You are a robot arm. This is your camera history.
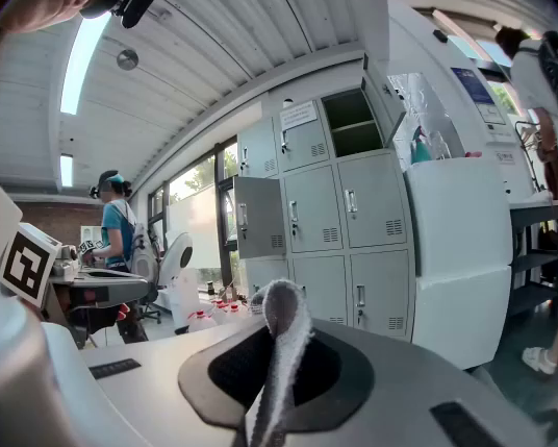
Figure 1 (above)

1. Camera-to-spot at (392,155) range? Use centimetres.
61.9
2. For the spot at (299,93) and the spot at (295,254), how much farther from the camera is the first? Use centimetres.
63.8
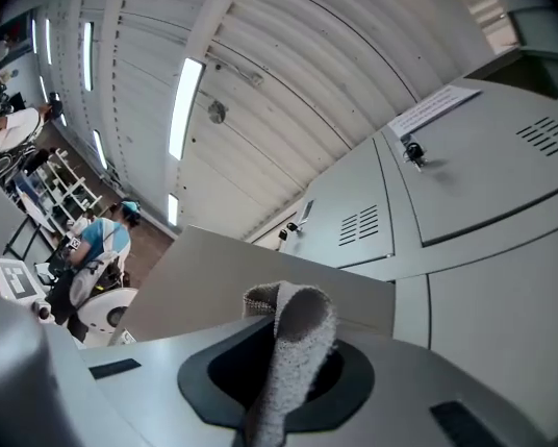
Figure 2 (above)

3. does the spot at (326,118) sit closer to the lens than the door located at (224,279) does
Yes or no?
no
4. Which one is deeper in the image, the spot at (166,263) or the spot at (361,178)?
spot at (361,178)
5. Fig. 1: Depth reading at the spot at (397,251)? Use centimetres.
58.5
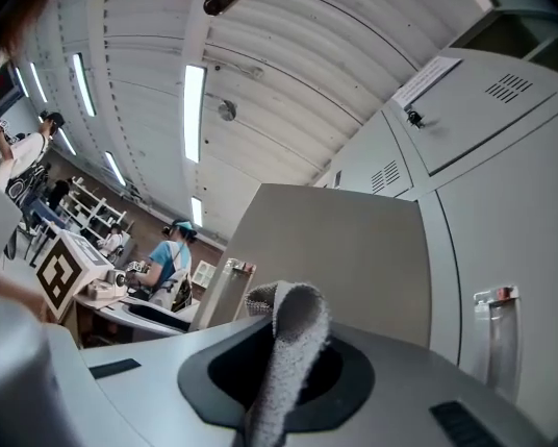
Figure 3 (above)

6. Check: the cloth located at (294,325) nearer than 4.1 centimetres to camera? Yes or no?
no
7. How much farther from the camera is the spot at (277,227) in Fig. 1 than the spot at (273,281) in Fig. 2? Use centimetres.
70.1
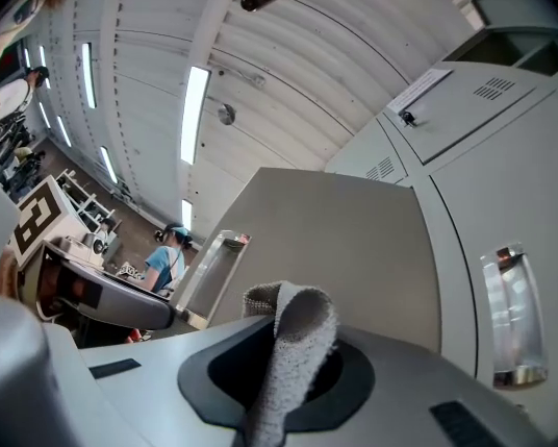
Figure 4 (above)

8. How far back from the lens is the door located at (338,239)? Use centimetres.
15.5
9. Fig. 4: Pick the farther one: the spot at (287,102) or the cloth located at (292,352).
spot at (287,102)
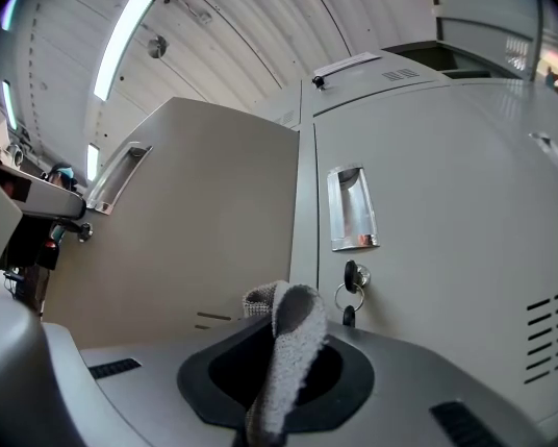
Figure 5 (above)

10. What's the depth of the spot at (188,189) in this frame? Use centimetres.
15.9
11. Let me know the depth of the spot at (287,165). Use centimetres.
22.6
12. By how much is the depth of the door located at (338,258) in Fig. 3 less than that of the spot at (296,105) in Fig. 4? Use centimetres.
127.4
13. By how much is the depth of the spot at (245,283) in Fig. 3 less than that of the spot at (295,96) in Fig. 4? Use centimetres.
120.2
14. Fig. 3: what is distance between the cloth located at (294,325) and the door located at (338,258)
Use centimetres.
10.2
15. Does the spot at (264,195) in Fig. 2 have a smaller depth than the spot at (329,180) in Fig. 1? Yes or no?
no
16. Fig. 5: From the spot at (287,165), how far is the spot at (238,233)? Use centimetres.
13.1
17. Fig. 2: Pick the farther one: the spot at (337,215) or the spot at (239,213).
spot at (239,213)
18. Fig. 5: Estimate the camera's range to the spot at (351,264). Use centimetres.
9.5
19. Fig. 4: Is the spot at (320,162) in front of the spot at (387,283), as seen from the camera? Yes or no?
no
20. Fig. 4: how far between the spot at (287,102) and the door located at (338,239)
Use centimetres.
181.3
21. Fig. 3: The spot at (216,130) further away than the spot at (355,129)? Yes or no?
yes
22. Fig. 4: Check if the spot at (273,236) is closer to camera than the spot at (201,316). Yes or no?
no
